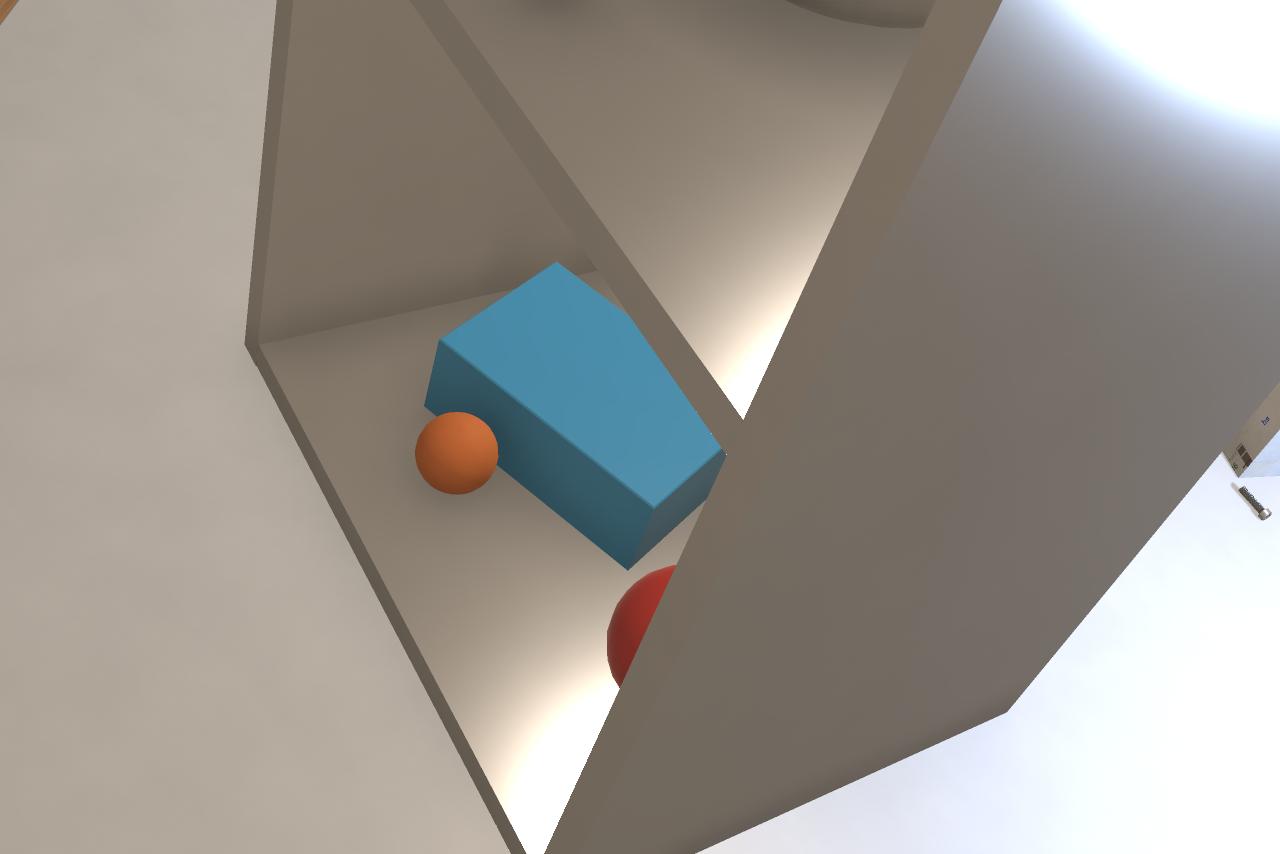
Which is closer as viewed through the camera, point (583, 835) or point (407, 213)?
point (583, 835)

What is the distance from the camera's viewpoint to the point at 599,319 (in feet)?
2.78

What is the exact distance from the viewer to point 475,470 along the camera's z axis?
0.79 m

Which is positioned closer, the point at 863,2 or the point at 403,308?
the point at 863,2

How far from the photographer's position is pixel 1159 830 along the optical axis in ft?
2.65

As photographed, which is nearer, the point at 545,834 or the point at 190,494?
the point at 545,834

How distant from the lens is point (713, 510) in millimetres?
489

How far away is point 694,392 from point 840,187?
11.4cm

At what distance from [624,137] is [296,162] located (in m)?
0.28

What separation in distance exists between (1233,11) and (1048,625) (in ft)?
1.33

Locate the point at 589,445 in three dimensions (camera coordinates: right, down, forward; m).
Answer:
(-0.026, 0.009, 0.786)

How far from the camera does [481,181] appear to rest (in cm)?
83.8

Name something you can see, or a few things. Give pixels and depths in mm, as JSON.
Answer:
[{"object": "box", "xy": [580, 412], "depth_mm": 799}, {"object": "bolt", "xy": [1255, 504], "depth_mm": 985}]

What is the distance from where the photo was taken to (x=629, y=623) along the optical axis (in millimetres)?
721

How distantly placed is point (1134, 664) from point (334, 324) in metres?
0.49

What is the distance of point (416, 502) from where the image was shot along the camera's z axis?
0.80m

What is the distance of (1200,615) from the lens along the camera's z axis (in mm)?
917

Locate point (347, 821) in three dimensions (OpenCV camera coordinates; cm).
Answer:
(-13.2, 17.8, 70.0)
